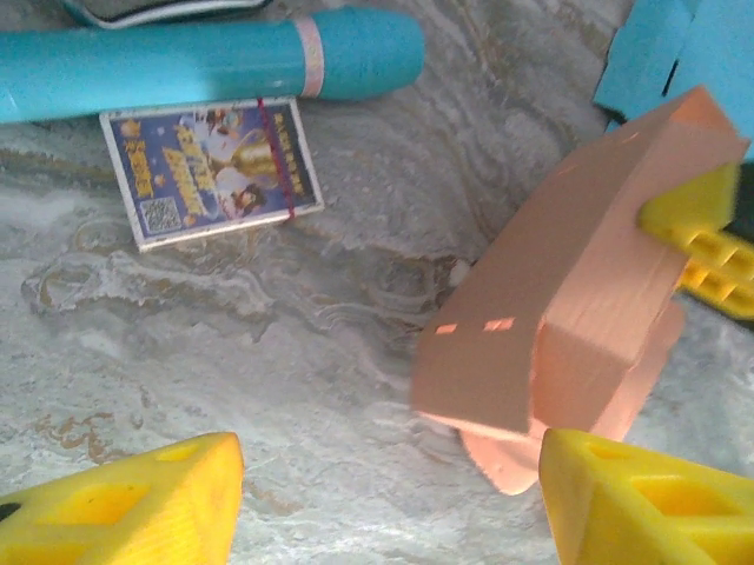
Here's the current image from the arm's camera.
left/right shift for the small card pack @ 212,153: Left: 82 mm
fingertip distance (the teal cylinder @ 212,59): 187 mm
the box @ 577,294 left or right of hand: Right
the small card pack @ 212,153 offset from the gripper tips along pointing direction: 148 mm
